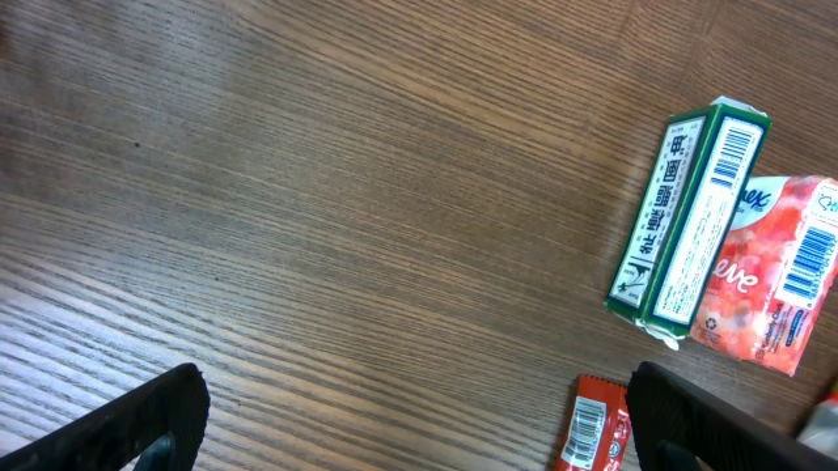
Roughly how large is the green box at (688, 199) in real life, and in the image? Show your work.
Real size ~ 9.7 cm
Opposite edges: (639, 326), (728, 99)
Size in the image = sqrt((728 - 639)**2 + (326 - 99)**2) = 244 px
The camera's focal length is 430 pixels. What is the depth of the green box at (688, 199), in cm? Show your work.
Distance = focal length * real size / size in the image = 430 * 9.7 / 244 = 17.1 cm
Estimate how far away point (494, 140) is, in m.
0.193
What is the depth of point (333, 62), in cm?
18.3
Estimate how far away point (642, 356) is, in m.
0.211
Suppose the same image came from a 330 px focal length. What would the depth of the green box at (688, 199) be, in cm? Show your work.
Distance = focal length * real size / size in the image = 330 * 9.7 / 244 = 13.1 cm
